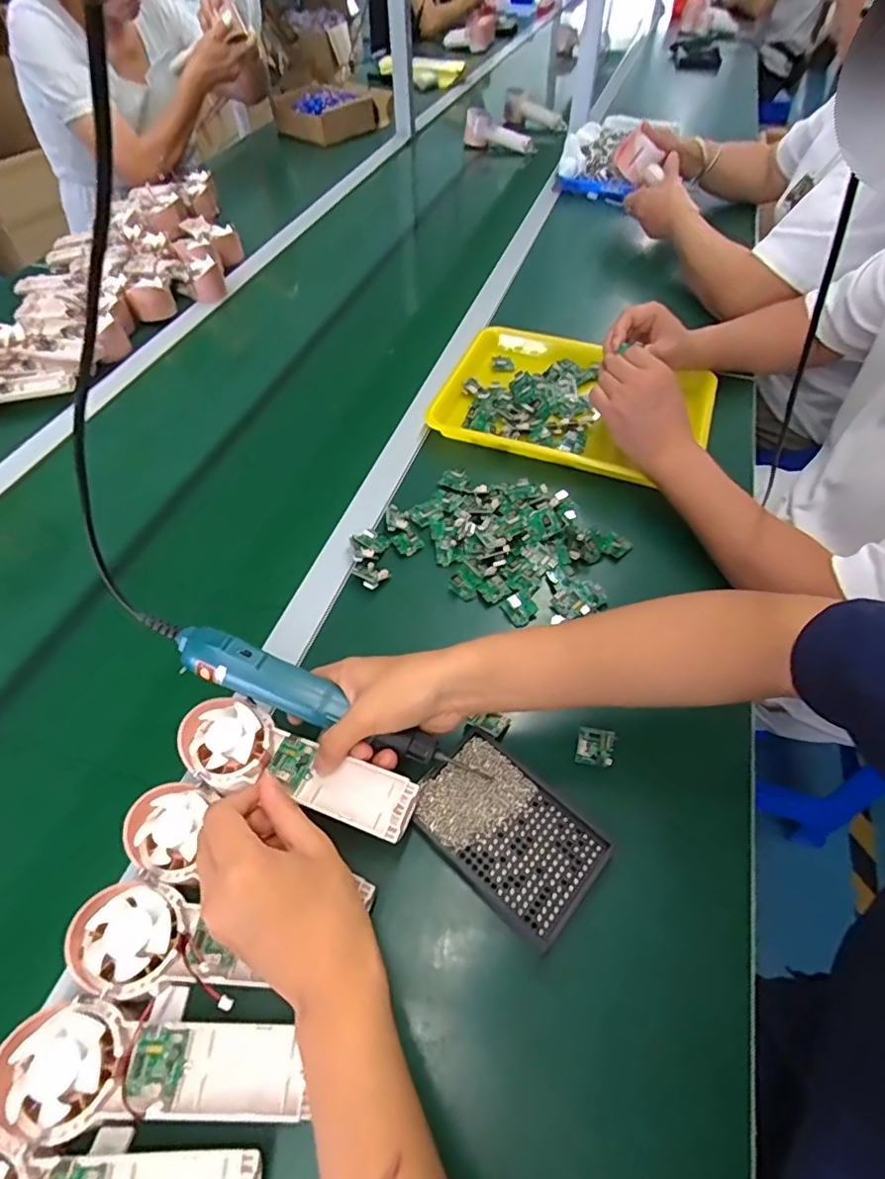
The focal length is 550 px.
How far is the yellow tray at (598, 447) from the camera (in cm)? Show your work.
Edges: (449, 376), (708, 438)
True size ≈ 34.6 cm
Apparent size = √((708 - 449)² + (438 - 376)²) = 266 px
Distance = focal length · true size / apparent size = 550 · 34.6 / 266 = 71.5 cm
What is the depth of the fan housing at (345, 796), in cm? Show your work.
Edges: (181, 722), (405, 831)
True size ≈ 18.0 cm
Apparent size = √((405 - 181)² + (831 - 722)²) = 249 px
Distance = focal length · true size / apparent size = 550 · 18.0 / 249 = 39.8 cm
